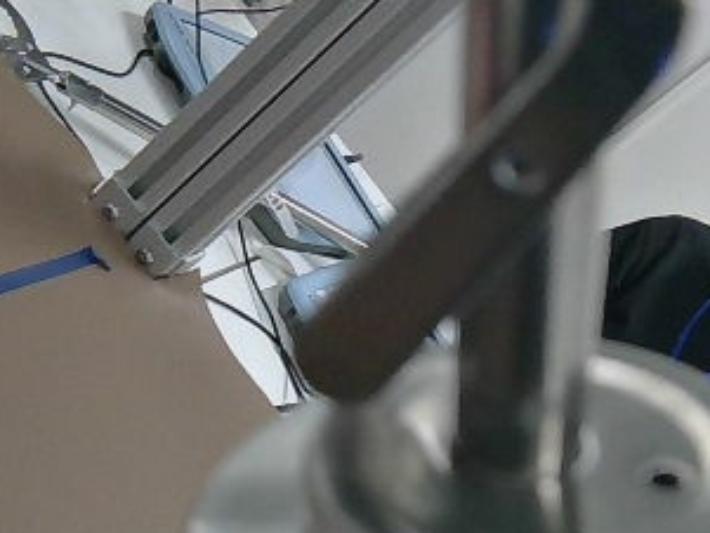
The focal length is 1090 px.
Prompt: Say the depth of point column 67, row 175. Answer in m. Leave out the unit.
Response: 0.650

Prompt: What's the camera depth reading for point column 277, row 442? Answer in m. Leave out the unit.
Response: 0.153

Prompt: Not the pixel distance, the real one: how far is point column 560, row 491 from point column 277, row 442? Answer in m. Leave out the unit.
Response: 0.044

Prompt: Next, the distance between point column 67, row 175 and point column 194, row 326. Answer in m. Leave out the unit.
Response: 0.115

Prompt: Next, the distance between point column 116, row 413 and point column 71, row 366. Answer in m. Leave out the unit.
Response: 0.032

